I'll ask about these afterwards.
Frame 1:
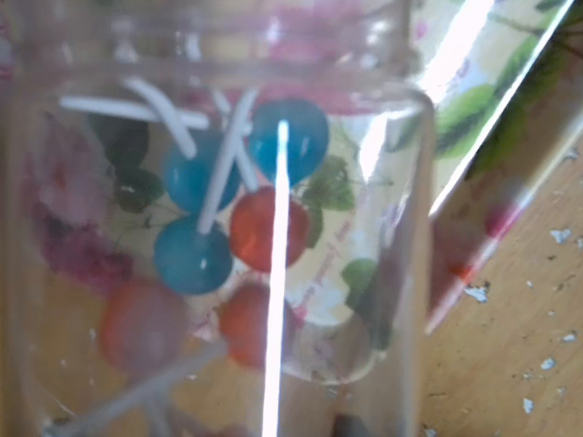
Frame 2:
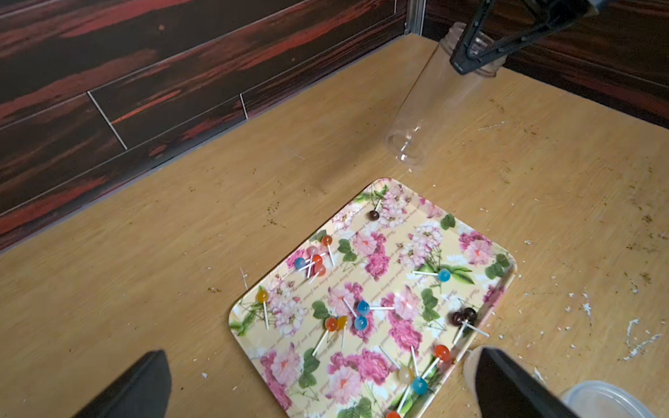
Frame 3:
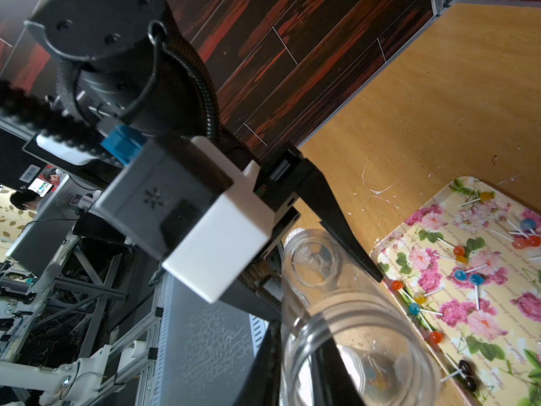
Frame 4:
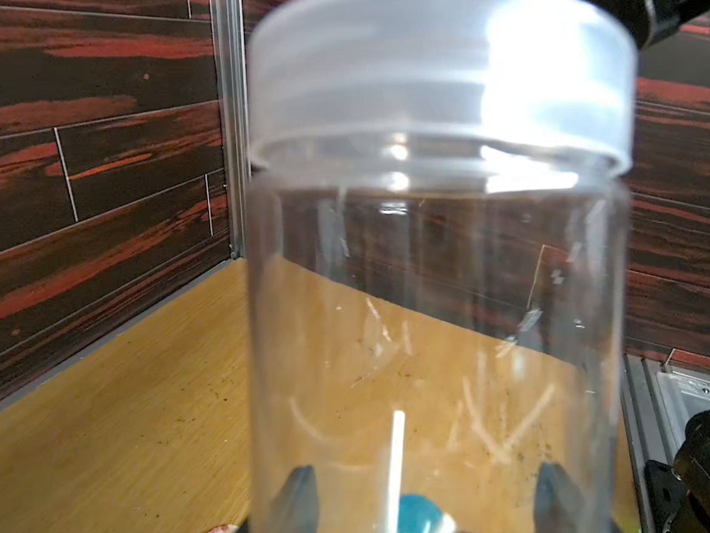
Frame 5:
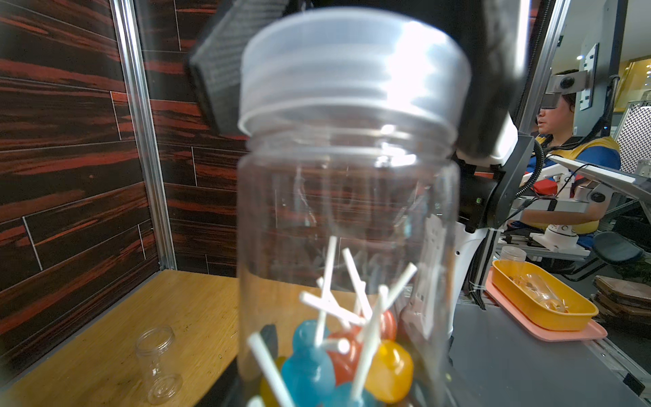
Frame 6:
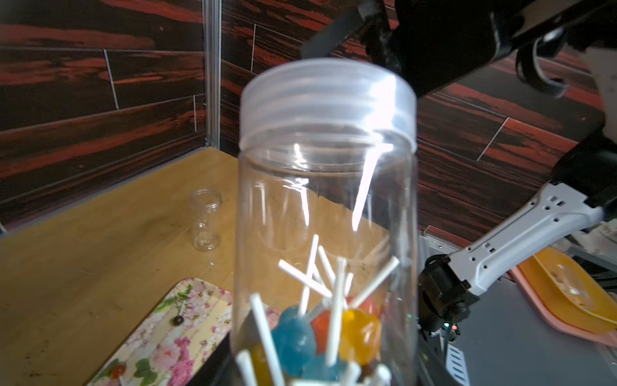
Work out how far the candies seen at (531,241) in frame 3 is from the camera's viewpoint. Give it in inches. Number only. 10.2
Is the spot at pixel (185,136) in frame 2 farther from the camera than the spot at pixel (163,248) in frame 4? No.
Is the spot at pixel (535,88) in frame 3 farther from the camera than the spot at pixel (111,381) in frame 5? No.
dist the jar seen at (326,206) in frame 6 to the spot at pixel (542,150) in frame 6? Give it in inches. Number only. 27.6
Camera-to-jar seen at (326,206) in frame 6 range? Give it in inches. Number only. 2.5
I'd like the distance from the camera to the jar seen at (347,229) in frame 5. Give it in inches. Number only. 2.5
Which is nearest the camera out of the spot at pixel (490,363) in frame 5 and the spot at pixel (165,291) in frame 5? spot at pixel (490,363) in frame 5
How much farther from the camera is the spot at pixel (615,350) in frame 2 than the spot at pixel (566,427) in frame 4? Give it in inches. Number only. 11.4
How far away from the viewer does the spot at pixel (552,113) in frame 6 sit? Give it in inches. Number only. 18.8
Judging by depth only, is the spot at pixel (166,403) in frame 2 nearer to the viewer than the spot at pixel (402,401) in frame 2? Yes.
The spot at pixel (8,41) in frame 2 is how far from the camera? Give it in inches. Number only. 13.8
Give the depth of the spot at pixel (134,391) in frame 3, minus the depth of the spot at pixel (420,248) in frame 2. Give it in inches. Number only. 12.3
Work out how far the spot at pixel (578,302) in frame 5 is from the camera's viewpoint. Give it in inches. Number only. 24.2
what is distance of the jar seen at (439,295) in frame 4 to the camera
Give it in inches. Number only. 2.3
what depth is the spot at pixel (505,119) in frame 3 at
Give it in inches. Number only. 13.7
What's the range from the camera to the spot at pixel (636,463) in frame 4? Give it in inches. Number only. 18.1
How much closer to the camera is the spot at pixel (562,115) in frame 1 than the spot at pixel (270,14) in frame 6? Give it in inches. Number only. 17.0
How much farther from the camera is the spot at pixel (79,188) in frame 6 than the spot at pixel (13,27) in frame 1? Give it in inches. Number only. 13.7
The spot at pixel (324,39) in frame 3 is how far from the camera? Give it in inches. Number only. 24.4
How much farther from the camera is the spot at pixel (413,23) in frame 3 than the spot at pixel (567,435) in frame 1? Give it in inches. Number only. 16.8
